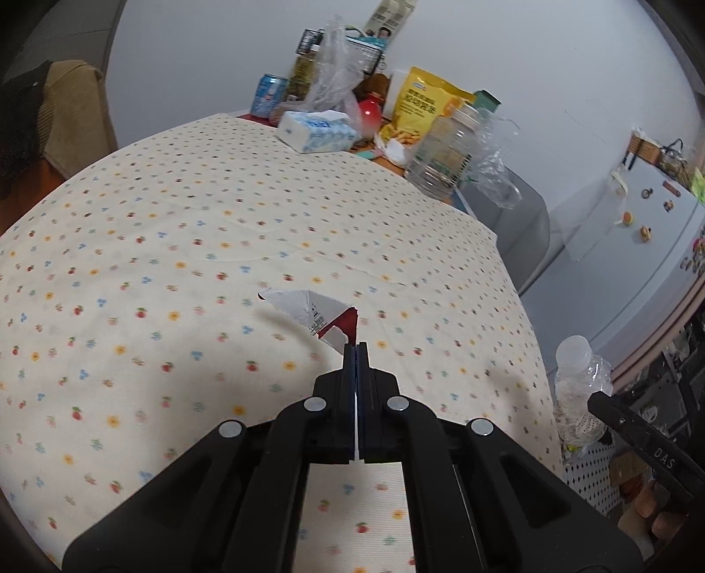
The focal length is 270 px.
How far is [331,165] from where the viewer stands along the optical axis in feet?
1.493

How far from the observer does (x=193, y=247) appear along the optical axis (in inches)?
8.04

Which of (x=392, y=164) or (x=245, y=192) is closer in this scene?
(x=245, y=192)

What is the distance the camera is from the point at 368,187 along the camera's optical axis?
0.442 meters

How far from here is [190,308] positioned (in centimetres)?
16.7

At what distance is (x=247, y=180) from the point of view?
0.314 m

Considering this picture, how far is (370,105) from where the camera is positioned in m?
0.623

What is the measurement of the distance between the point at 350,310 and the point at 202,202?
215 mm

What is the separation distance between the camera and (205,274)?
192mm

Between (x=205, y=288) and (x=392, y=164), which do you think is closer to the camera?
(x=205, y=288)

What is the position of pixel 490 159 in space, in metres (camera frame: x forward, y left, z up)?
(0.534, -0.326, 0.292)

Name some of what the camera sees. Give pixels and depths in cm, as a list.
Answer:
- torn white paper wrapper (308, 308): 14.7 cm

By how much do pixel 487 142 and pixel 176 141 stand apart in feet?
2.122

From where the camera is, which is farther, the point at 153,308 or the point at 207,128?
the point at 207,128

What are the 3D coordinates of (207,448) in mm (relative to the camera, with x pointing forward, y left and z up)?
(54, 39, -44)

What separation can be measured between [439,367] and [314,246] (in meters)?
0.168

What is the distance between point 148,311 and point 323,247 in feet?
0.591

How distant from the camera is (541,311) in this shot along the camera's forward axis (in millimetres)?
1085
